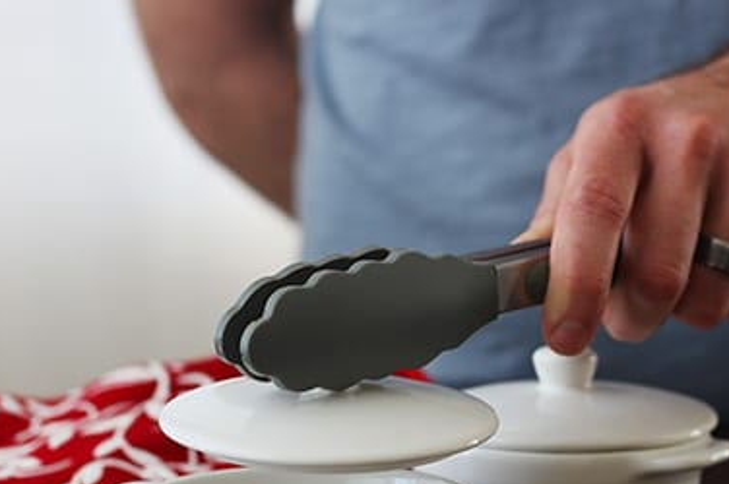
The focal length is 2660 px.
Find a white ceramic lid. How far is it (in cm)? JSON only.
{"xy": [330, 424], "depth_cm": 81.2}
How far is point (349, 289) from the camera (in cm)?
83.9
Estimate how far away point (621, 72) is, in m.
1.260
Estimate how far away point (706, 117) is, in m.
0.978
